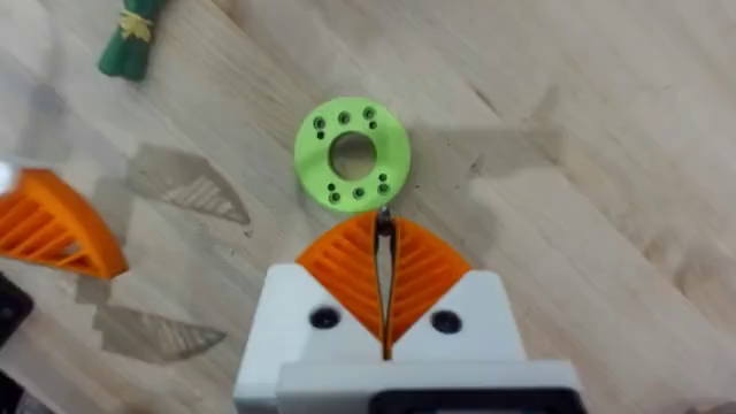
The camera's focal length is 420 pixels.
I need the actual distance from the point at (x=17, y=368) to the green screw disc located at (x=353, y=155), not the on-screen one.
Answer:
Measured in 3D, the distance from the point at (x=17, y=368) to the green screw disc located at (x=353, y=155) is 34.6cm.
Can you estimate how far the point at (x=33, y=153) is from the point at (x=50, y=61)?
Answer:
A straight line from the point at (x=50, y=61) to the point at (x=33, y=153) would be 7.5cm long.
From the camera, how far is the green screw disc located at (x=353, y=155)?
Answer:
The distance between the lens and the green screw disc located at (x=353, y=155) is 33.5cm.
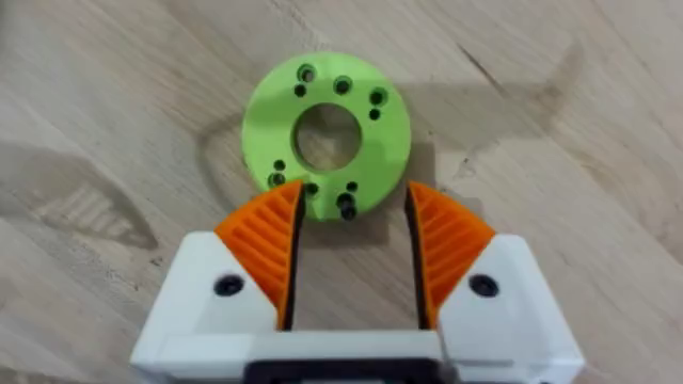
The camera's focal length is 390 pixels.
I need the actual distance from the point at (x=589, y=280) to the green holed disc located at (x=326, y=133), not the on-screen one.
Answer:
Measured in 3D, the distance from the point at (x=589, y=280) to the green holed disc located at (x=326, y=133) is 18.3cm.
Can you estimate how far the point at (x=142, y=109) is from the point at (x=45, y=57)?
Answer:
A straight line from the point at (x=45, y=57) to the point at (x=142, y=109) would be 5.9cm long.
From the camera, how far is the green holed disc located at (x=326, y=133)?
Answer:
The distance between the lens and the green holed disc located at (x=326, y=133) is 22.2cm.
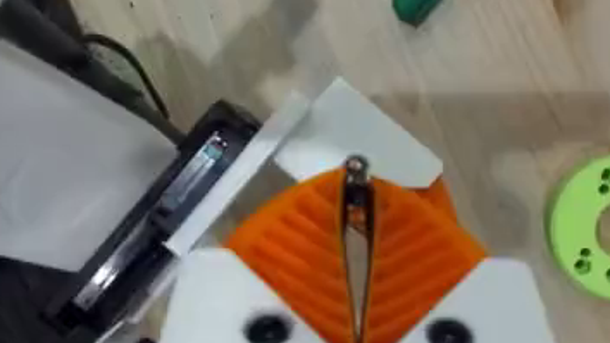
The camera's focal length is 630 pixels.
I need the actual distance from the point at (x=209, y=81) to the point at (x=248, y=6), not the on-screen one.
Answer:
Measured in 3D, the distance from the point at (x=209, y=81) to the point at (x=248, y=6) is 5.6cm.
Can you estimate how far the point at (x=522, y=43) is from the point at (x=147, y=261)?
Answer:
A straight line from the point at (x=147, y=261) to the point at (x=522, y=43) would be 26.6cm long.
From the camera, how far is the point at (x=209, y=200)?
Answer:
The distance between the lens and the point at (x=209, y=200) is 22.2cm.
